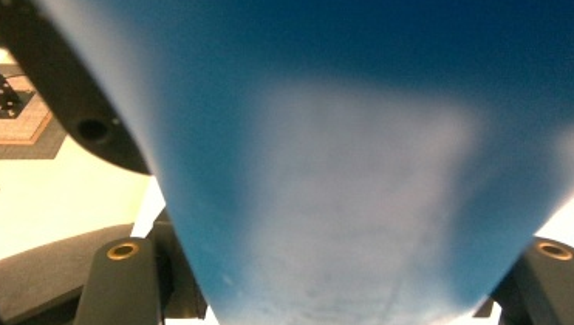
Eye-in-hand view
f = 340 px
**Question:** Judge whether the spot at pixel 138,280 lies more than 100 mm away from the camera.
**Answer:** No

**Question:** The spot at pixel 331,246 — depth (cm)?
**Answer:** 5.5 cm

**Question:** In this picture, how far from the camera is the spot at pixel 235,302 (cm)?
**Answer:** 7.3 cm

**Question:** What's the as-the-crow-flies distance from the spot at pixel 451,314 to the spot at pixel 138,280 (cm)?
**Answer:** 6.7 cm

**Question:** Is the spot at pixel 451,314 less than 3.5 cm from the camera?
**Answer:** No

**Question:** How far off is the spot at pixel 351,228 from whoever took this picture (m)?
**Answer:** 0.052 m

